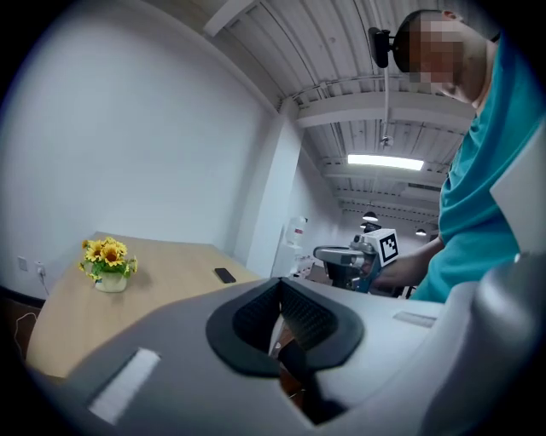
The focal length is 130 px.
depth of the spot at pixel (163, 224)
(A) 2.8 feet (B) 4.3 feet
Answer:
A
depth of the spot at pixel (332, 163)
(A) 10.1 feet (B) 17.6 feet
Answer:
A
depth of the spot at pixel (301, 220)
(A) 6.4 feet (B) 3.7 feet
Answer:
A
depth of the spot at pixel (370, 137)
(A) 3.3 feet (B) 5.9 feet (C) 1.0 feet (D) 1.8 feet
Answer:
B
